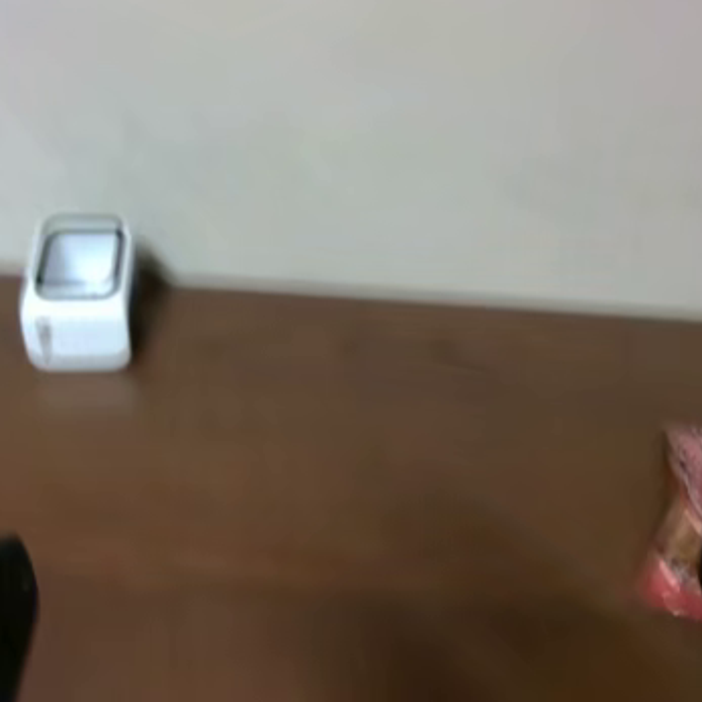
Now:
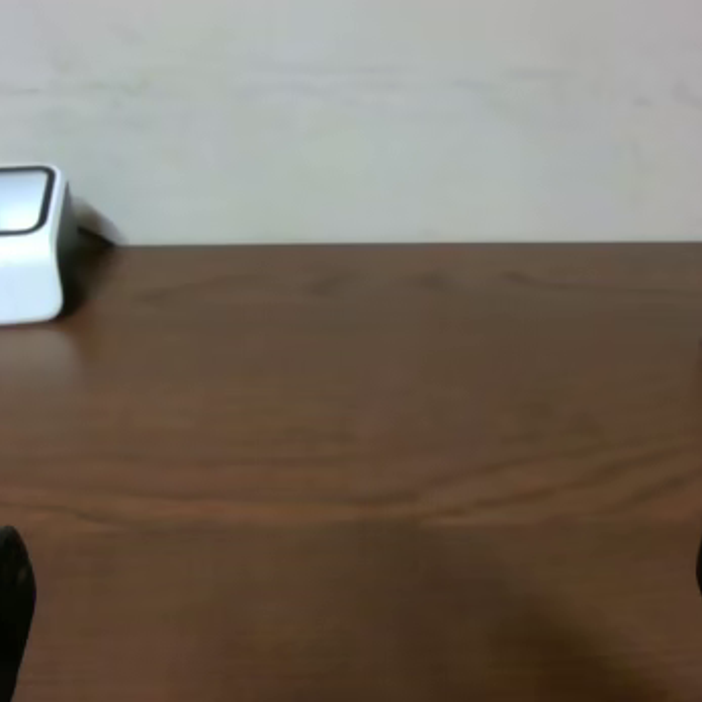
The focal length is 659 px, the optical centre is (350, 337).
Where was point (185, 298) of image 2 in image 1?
[229, 348]
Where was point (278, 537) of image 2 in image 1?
[299, 596]
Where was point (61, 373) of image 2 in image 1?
[125, 424]
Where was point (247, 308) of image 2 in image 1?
[282, 364]
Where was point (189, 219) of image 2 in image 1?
[234, 265]
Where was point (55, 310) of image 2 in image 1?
[123, 364]
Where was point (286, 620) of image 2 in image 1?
[302, 667]
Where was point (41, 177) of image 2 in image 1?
[113, 239]
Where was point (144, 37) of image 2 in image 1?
[208, 117]
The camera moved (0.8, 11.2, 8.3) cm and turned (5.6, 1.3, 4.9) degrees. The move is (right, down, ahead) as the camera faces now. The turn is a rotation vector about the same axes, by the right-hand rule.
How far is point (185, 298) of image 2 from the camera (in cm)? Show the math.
Same point in image 1: (229, 348)
Lens distortion: small
Corrected for the turn = (229, 348) rotated by (-5.6, -1.3, -4.9) degrees = (217, 424)
Parallax in y = 424 - 298 = 126 px
Pixels from centre = 424 - 337 = 87 px
Depth = (focal length × move down - pixels from centre × move ahead) / parallax = (659 × 11.2 - 87 × 8.3) / 126 = (7380.8 - 722.1) / 126 = 6658.7 / 126 = 52.8 cm
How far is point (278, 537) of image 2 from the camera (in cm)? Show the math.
Same point in image 1: (299, 596)
Lens distortion: small
Corrected for the turn = (299, 596) rotated by (-5.6, -1.3, -4.9) degrees = (307, 678)
Parallax in y = 678 - 537 = 141 px
Pixels from centre = 678 - 337 = 341 px
Depth = (focal length × move down - pixels from centre × move ahead) / parallax = (659 × 11.2 - 341 × 8.3) / 141 = (7380.8 - 2830.3) / 141 = 4550.5 / 141 = 32.3 cm
